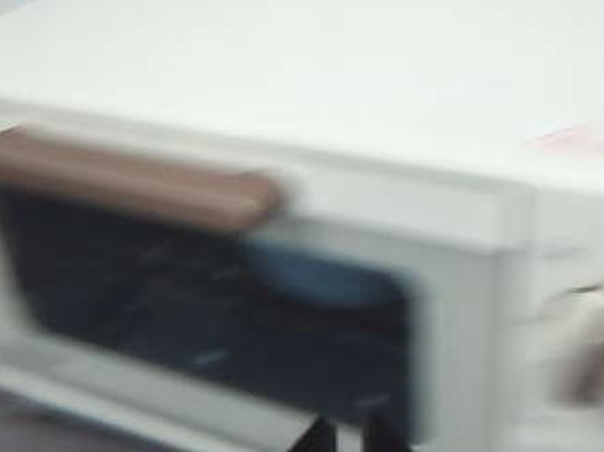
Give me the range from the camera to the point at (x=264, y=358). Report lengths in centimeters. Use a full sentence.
The camera sees the point at (x=264, y=358) at a depth of 36.6 cm.

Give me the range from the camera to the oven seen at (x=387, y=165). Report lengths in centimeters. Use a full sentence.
The camera sees the oven seen at (x=387, y=165) at a depth of 27.3 cm.

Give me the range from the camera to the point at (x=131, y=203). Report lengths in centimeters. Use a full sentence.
The camera sees the point at (x=131, y=203) at a depth of 30.2 cm.

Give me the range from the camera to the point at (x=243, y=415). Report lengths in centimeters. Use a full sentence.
The camera sees the point at (x=243, y=415) at a depth of 39.0 cm.

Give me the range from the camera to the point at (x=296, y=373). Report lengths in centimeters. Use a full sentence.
The camera sees the point at (x=296, y=373) at a depth of 35.9 cm.

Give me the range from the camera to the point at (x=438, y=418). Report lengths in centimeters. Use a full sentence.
The camera sees the point at (x=438, y=418) at a depth of 32.6 cm.

